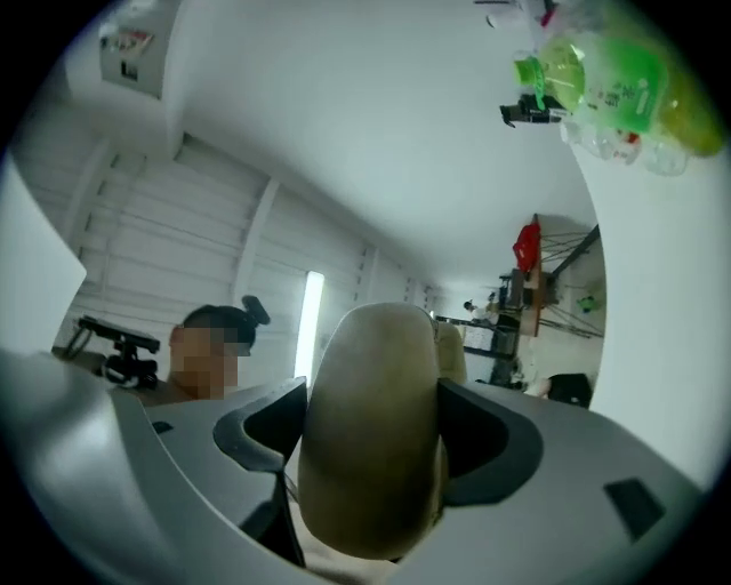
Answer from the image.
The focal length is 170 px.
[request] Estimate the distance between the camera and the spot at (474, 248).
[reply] 1.92 m
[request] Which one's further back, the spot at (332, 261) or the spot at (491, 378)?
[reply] the spot at (491, 378)
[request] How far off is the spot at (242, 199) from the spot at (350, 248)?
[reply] 1.47 m
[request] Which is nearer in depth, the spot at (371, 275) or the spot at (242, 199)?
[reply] the spot at (242, 199)
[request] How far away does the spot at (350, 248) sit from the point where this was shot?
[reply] 2.40 m
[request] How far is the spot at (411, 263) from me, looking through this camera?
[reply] 3.15 m
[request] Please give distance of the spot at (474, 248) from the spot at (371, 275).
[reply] 1.46 m
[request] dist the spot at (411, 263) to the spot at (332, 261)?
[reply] 1.61 m
